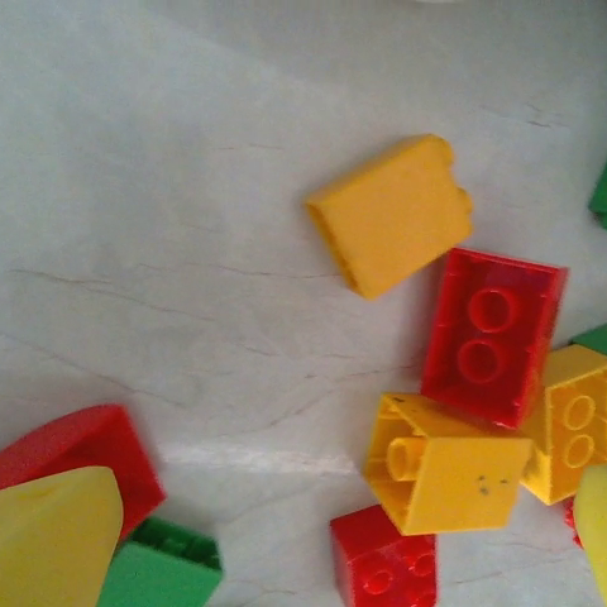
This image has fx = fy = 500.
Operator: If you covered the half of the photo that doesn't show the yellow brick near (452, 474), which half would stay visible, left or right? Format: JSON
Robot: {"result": "right"}
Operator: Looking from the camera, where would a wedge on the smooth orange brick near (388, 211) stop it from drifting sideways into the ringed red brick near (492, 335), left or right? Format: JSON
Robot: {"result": "right"}
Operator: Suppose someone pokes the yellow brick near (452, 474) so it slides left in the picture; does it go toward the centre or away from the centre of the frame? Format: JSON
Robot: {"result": "toward the centre"}
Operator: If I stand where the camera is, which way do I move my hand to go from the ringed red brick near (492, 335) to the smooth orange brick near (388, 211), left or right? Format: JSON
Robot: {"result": "left"}
